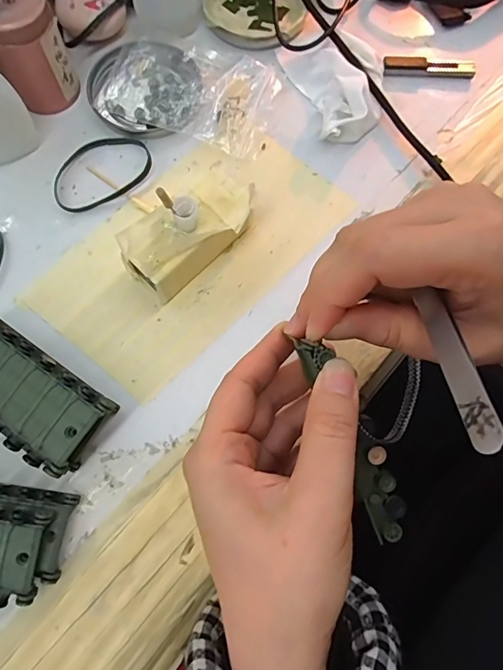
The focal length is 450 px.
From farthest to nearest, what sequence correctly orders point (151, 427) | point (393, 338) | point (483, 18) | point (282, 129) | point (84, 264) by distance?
1. point (483, 18)
2. point (282, 129)
3. point (84, 264)
4. point (151, 427)
5. point (393, 338)

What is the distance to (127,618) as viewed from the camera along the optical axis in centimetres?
22.3

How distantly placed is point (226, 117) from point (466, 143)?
0.171 m

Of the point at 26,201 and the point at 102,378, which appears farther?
the point at 26,201

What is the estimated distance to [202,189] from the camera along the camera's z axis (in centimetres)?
26.6

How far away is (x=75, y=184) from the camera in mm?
301

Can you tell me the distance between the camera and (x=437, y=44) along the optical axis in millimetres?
349

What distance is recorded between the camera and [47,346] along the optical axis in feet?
0.877

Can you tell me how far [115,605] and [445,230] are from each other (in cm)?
23.0

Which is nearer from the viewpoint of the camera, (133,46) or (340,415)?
(340,415)

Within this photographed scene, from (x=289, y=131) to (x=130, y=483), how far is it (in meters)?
0.255

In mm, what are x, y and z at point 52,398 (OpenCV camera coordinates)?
(-98, 31, 219)

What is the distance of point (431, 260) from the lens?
0.502 ft

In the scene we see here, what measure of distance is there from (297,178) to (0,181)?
20.1 centimetres

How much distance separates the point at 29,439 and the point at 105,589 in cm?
8.6

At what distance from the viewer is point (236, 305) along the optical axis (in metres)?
0.278

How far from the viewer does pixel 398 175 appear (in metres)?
0.312

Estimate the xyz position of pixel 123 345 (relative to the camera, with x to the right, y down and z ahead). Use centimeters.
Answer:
(-7.7, 0.6, 27.0)

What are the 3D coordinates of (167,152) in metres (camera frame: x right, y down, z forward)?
(-0.058, -0.127, 0.309)

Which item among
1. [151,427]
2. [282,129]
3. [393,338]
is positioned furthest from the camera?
[282,129]

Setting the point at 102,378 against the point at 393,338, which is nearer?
the point at 393,338

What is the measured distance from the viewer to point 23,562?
0.217 metres

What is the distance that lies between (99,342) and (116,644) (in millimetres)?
159
